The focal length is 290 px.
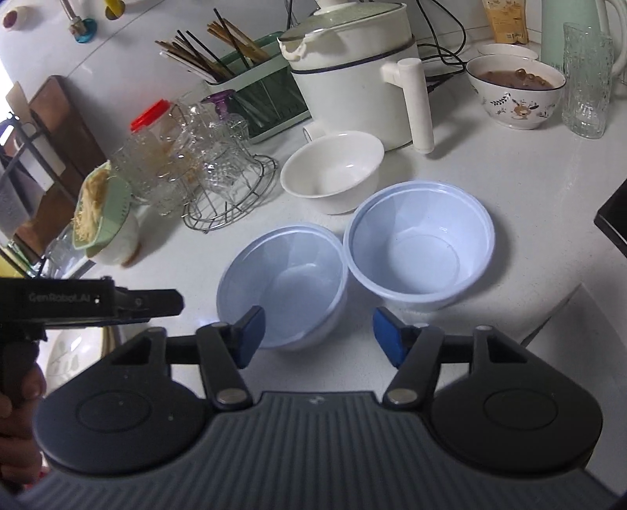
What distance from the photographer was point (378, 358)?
205mm

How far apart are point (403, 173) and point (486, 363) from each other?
11.44 inches

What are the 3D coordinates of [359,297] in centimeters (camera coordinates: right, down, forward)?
(3.5, 4.7, 24.5)

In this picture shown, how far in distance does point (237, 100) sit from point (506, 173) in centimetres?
42.4

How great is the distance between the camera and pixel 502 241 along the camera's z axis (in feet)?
0.739

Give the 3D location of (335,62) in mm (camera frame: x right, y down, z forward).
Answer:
(18, -192, 269)

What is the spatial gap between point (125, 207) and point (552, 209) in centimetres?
56.2

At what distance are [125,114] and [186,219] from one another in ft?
0.970

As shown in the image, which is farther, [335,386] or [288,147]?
[288,147]

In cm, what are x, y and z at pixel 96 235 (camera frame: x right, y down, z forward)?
(-31.8, -1.0, 32.7)

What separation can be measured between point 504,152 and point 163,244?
0.497m

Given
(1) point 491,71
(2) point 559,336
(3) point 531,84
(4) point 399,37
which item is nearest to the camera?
(2) point 559,336

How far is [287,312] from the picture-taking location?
0.259 meters

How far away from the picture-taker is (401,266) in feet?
0.817

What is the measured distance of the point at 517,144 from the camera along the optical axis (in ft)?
0.954

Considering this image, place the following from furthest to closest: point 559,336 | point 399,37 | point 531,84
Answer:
point 531,84 → point 399,37 → point 559,336

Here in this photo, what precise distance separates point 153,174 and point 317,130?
26.5 centimetres

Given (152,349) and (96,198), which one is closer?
(152,349)

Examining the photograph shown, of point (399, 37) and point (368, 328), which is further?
point (399, 37)

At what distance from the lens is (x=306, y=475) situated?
0.117ft

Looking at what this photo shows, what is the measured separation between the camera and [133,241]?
403 mm

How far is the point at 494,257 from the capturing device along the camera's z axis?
220mm

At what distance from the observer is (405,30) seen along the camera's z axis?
256 mm
